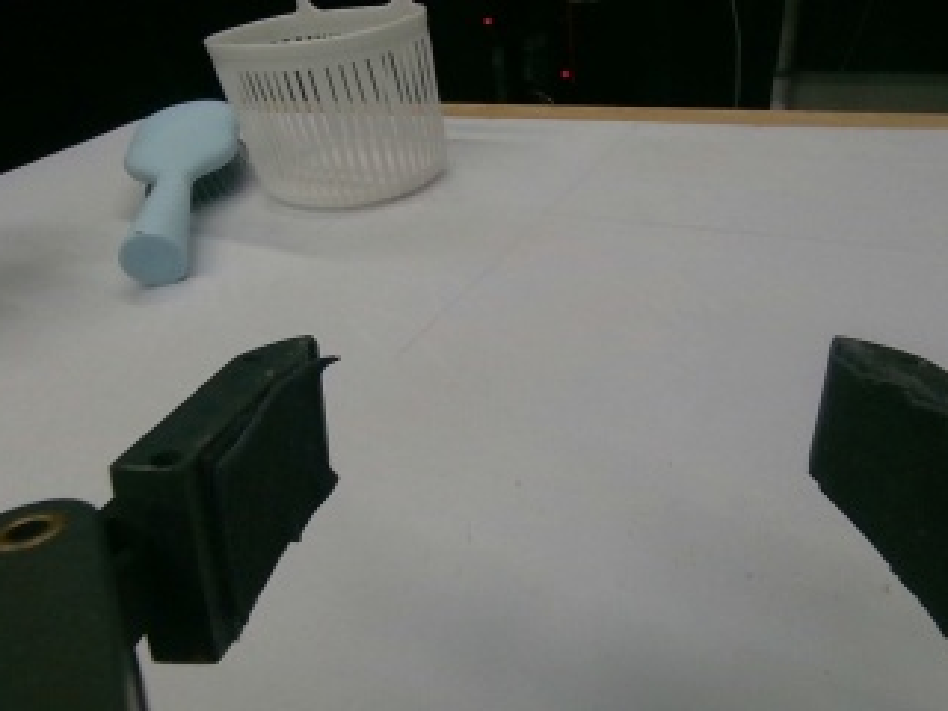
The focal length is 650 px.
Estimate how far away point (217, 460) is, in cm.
6.5
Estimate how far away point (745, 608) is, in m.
0.15
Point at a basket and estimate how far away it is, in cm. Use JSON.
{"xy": [324, 69], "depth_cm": 32.5}
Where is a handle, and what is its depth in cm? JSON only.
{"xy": [155, 256], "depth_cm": 32.0}
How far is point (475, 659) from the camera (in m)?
0.15
